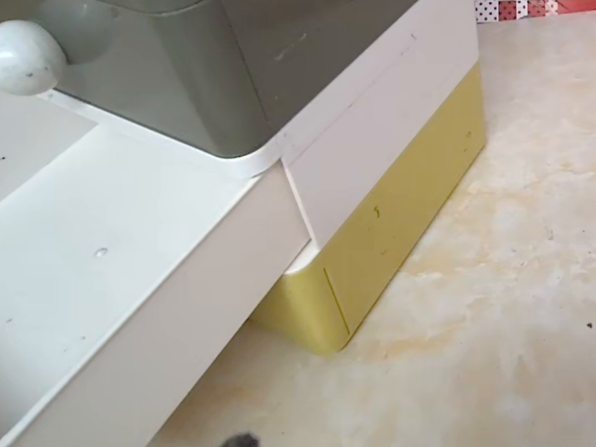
pixel <333, 344> range from camera: 33.4 centimetres
pixel <467, 245> depth from viewpoint: 36.7 centimetres
pixel <382, 219>–pixel <467, 245> distance: 7.6 centimetres
